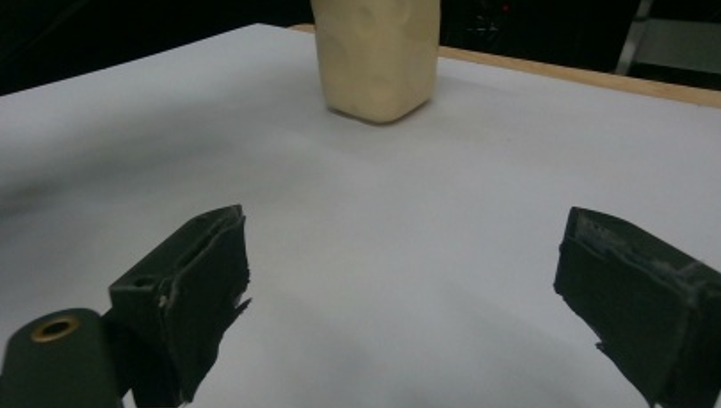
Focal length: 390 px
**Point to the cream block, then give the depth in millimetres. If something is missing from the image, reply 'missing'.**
(378, 50), 281 mm

